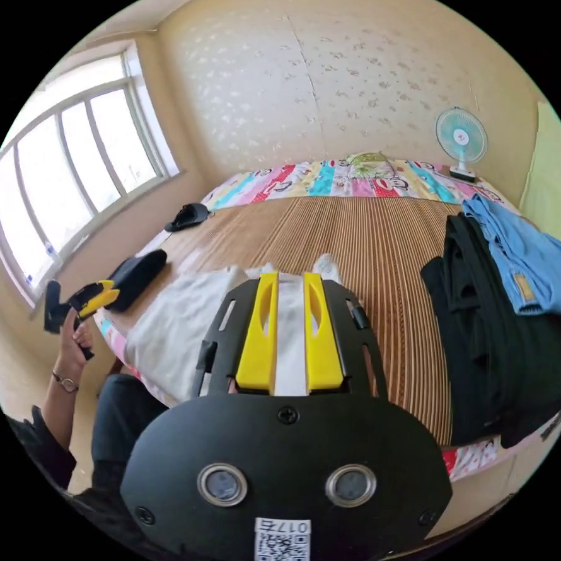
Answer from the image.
Estimate how far from the lens the point at <167, 139> is. Give it in centimeters.
130.0 cm
Estimate how far from the lens the point at <363, 198> is. Give it in centimeters.
72.1 cm
Estimate how far from the lens the point at <355, 130> is. Give it in centimeters.
107.3 cm
Estimate how far from the lens the point at <193, 173> is. Give it in centimeters.
169.3 cm
Estimate how far from the lens the point at <278, 217> is. Give it in centimeters.
75.1 cm
Estimate how far from the lens the point at <395, 156> is. Give it in centimeters.
109.3 cm
How far is the point at <144, 205> from where the picture was taken? Give it in centimeters.
131.2 cm
